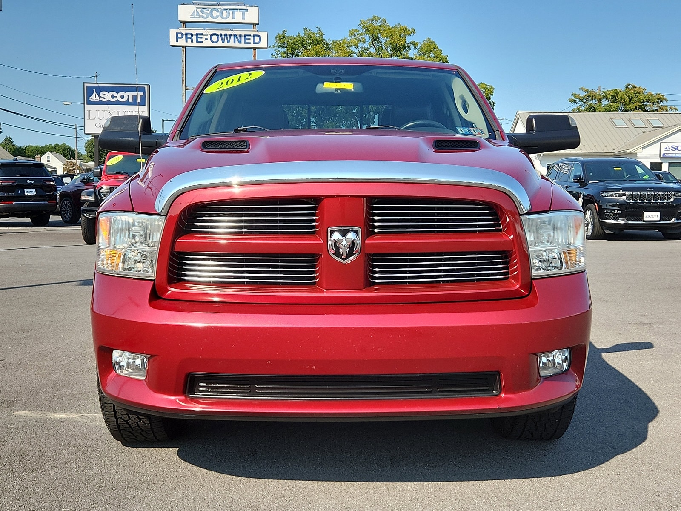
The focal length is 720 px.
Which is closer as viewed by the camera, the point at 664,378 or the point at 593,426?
the point at 593,426

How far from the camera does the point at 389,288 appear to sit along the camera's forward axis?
2.69 metres

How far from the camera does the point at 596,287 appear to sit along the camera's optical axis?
8242 mm

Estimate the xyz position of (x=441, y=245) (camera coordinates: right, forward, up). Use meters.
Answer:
(0.37, 2.68, 0.04)

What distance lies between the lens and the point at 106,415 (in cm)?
309

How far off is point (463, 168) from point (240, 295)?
97 centimetres

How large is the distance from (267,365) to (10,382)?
248cm

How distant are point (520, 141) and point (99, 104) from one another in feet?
132

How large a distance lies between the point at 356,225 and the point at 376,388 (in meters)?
0.59

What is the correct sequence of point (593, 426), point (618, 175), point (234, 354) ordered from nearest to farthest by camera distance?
point (234, 354), point (593, 426), point (618, 175)

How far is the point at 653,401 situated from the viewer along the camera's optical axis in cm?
394

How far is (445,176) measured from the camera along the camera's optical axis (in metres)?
2.68

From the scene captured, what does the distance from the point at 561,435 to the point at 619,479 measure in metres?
0.38

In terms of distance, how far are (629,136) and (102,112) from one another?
118ft

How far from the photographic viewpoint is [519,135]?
13.8 ft

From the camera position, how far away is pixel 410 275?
2711 mm

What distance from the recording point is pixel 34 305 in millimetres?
7047

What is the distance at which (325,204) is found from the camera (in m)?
2.63

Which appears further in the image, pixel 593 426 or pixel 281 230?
pixel 593 426

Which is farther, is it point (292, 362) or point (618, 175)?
point (618, 175)

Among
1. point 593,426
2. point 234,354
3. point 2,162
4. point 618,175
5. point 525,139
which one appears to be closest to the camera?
point 234,354

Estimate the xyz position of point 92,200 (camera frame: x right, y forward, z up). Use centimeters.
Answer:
(-532, 1552, 118)

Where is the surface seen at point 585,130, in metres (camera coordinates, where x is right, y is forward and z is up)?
(17.65, 51.91, 8.95)
